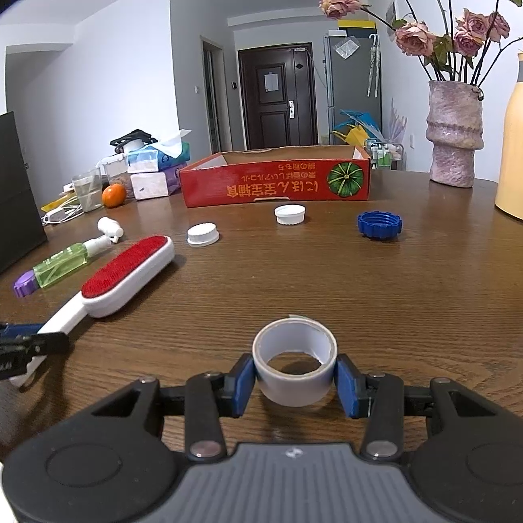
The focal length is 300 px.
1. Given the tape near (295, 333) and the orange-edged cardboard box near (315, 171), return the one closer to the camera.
The tape.
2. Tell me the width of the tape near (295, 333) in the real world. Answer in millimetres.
37 mm.
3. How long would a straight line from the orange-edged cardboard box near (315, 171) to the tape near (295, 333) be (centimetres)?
37.2 cm.
